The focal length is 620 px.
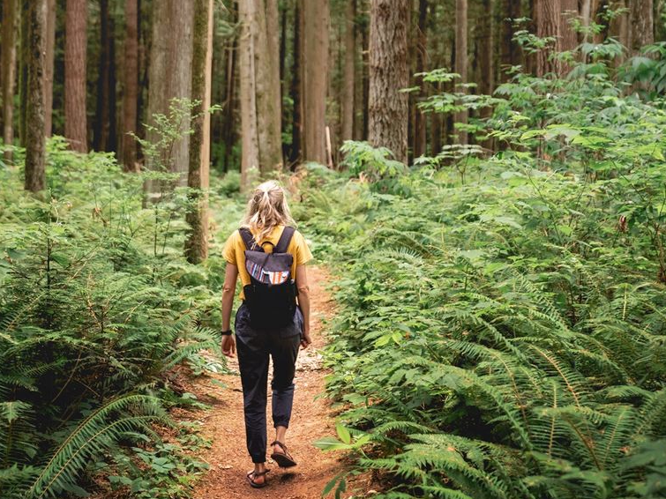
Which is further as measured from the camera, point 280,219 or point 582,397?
point 280,219

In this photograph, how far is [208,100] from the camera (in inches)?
364

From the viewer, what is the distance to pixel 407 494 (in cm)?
377

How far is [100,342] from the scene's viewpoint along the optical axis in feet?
17.0

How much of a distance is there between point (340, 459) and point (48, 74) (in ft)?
54.6

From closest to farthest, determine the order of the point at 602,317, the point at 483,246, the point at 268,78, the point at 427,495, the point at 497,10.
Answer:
the point at 427,495, the point at 602,317, the point at 483,246, the point at 268,78, the point at 497,10

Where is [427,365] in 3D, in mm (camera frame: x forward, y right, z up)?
(4585, 689, -851)

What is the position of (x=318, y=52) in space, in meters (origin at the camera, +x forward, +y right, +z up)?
(22.87, -0.56, 7.24)

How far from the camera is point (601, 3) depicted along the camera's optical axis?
23.4 metres

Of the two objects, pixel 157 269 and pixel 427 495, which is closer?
pixel 427 495

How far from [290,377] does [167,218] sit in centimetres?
467

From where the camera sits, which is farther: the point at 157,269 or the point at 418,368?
the point at 157,269

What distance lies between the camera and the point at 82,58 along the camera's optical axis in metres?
18.4

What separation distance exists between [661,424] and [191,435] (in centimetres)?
384

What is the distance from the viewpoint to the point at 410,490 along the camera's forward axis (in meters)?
4.12

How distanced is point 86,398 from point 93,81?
42021 mm

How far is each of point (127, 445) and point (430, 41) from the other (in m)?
39.5

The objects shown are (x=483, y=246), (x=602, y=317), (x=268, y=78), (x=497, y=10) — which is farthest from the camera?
(x=497, y=10)

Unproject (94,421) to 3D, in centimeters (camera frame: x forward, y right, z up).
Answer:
(405, -158, -114)

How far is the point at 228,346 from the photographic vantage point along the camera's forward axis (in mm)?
5409

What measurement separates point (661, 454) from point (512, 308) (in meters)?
2.32

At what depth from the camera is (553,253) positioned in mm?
6532

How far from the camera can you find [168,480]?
15.3 feet
